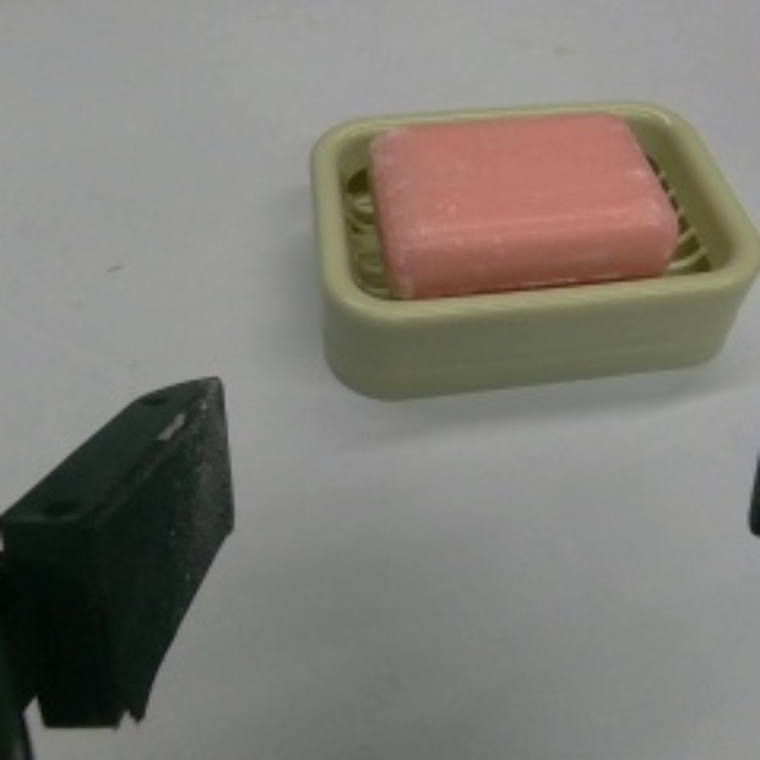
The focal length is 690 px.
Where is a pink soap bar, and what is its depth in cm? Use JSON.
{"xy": [520, 201], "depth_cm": 17.6}
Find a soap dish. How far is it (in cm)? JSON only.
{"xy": [432, 346], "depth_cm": 17.6}
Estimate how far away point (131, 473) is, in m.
0.072
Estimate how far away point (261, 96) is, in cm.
27.2
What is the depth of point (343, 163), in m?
0.209
